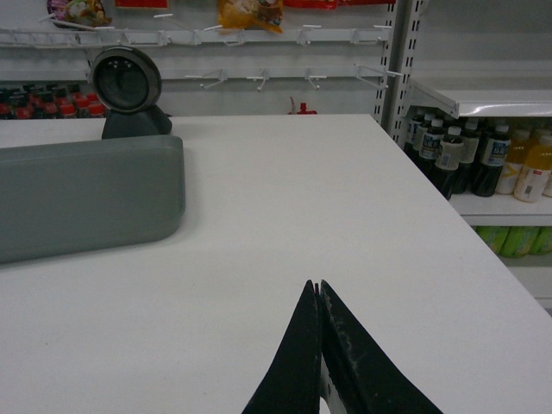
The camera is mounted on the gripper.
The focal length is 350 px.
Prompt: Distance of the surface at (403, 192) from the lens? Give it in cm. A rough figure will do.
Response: It's 40 centimetres away.

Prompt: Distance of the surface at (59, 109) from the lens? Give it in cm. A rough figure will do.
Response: It's 98 centimetres away.

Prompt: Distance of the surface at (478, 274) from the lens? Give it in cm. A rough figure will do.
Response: It's 27 centimetres away.

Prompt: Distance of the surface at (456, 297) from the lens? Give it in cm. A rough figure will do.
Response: It's 25 centimetres away.

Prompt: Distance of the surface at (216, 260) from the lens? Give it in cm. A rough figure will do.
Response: It's 29 centimetres away.

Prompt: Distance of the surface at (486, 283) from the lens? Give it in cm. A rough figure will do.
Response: It's 26 centimetres away.

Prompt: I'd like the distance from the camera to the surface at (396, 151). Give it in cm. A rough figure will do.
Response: The camera is 50 centimetres from the surface at (396, 151).

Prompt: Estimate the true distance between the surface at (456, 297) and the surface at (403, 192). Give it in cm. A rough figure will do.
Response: My estimate is 17 centimetres.

